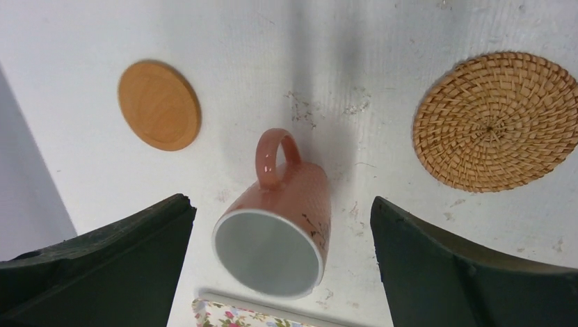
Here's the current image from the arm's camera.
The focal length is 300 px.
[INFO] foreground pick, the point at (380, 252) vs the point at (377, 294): The point at (380, 252).
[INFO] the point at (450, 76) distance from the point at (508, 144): 0.07 metres.
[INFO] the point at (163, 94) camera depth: 0.28 metres.
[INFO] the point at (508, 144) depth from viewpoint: 0.22 metres.
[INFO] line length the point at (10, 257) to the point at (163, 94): 0.34 metres.
